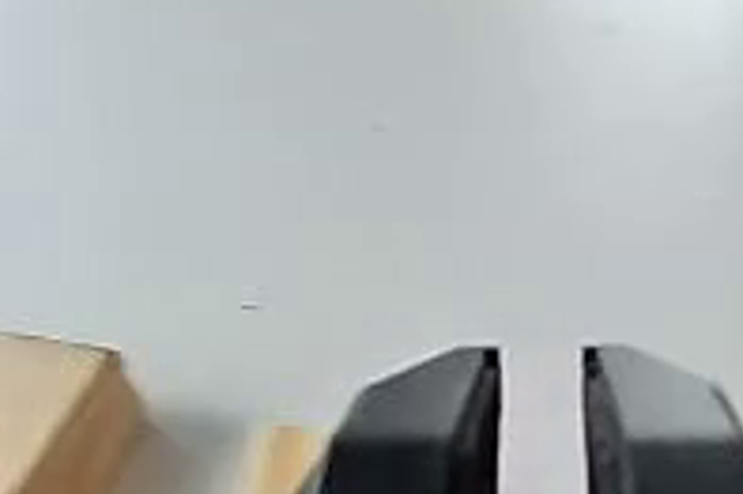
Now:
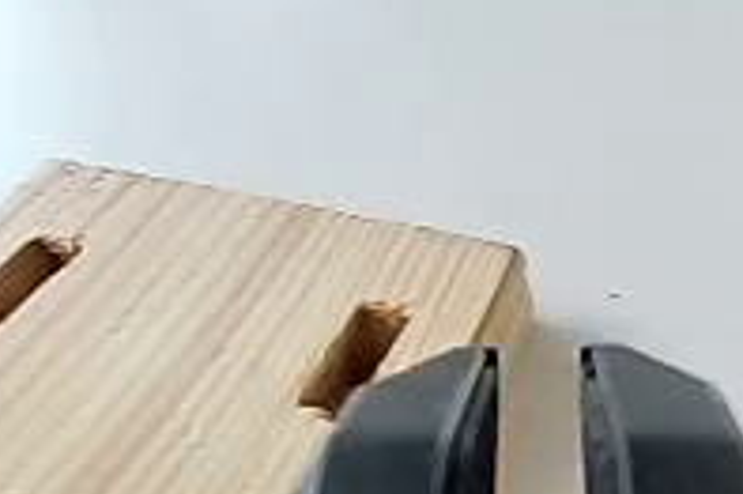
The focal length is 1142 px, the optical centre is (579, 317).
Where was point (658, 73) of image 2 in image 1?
[277, 122]
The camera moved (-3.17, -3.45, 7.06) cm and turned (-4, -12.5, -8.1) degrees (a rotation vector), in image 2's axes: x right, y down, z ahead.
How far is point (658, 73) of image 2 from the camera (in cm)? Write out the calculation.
In image 1: (277, 122)
Lens distortion: small
Corrected for the turn = (277, 122) rotated by (4, 12.5, 8.1) degrees = (565, 23)
Disparity in x = 565 − 658 = -93 px
Pixels from centre = 565 − 579 = -14 px
Depth = (focal length × move right − pixels from centre × move ahead) / disparity = (1142 × (-3.17) − (-14) × 7.06) / (-93) = (-3620.14 − (-98.84)) / (-93) = -3521.3 / (-93) = 37.9 cm
